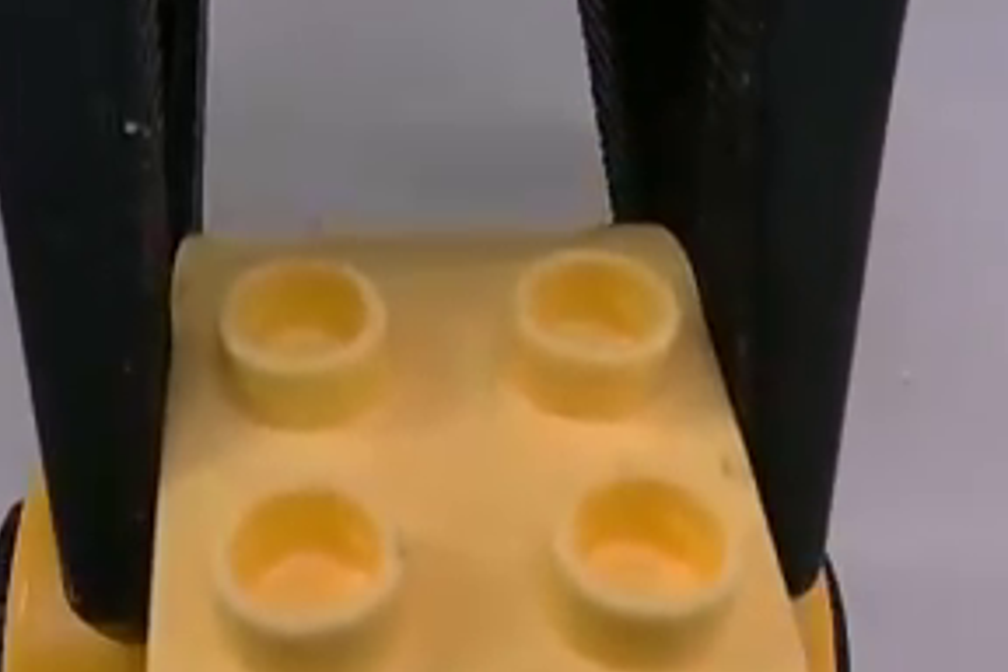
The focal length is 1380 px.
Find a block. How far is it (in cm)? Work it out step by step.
Pixel: (477, 652)
Opposite edges: (154, 575), (774, 559)
Size in the image = √((774 - 154)² + (575 - 559)²) = 620 px
Real size ≈ 3.2 cm
Depth = focal length · real size / size in the image = 1380 · 3.2 / 620 = 7.1 cm
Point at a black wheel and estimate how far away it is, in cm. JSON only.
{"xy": [5, 547], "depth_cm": 9.5}
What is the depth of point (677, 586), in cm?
7.1
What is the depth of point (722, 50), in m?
0.08
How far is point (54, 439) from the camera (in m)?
0.07
